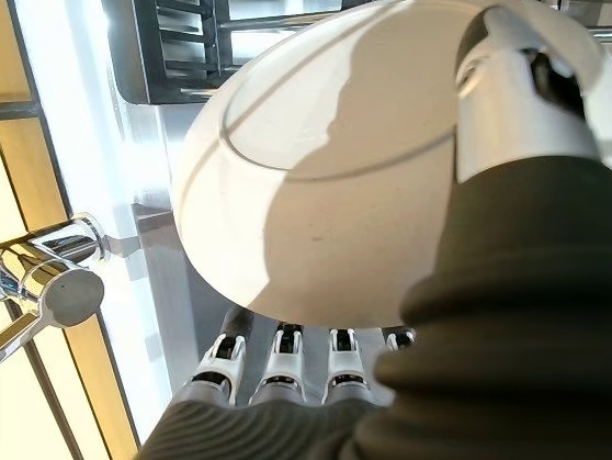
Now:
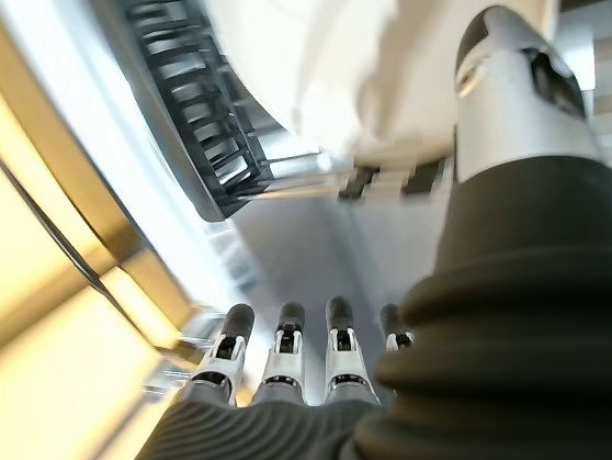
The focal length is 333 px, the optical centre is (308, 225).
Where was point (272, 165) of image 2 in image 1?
[237, 62]
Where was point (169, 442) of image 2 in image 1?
on the gripper
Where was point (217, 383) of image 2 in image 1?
on the gripper
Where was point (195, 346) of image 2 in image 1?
[50, 253]
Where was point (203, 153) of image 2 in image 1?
out of view
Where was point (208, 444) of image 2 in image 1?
on the gripper
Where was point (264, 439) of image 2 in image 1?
on the gripper
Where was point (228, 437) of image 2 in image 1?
on the gripper
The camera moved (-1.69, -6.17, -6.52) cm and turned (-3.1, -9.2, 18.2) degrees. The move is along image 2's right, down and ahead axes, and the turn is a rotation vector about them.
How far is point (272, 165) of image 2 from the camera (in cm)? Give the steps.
In image 1: (237, 62)
Lens distortion: small
Corrected for the turn = (237, 62) rotated by (3.1, 9.2, -18.2) degrees = (240, 67)
Shift in y = 67 - 165 = -98 px
Pixels from centre = 67 - 225 = -158 px
Depth = (focal length · move down - pixels from centre · move ahead) / shift = (333 · (-6.17) - (-158) · (-6.52)) / (-98) = (-2054.61 - 1030.16) / (-98) = -3084.77 / (-98) = 31.5 cm
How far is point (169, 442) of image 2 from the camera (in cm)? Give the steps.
In image 1: it moves with the camera, so can't triangulate
Estimated depth ≈ 6.4 cm
